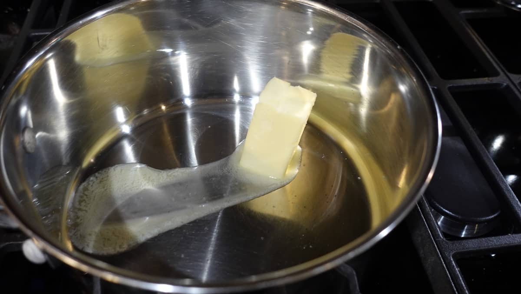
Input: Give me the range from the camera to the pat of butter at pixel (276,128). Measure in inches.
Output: Around 16.1 in
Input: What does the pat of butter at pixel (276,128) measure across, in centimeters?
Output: Around 2.9 cm
